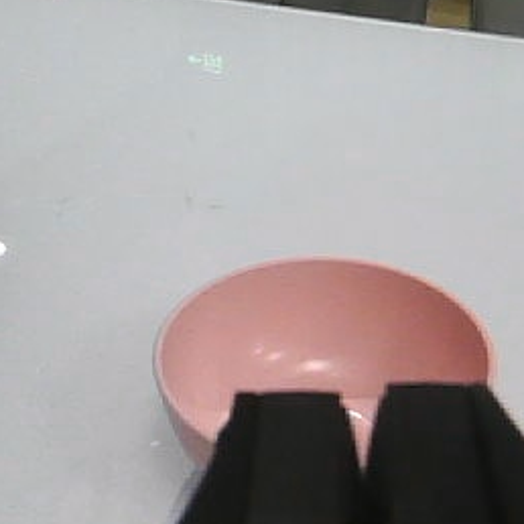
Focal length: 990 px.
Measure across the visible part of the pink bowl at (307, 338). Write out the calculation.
Actual span: about 13.3 cm
Edges: (155, 360), (490, 356)
Span in the image = sqrt((490 - 155)^2 + (360 - 356)^2) = 335 px
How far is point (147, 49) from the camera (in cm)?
84.9
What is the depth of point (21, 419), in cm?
43.6
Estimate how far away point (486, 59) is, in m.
0.85
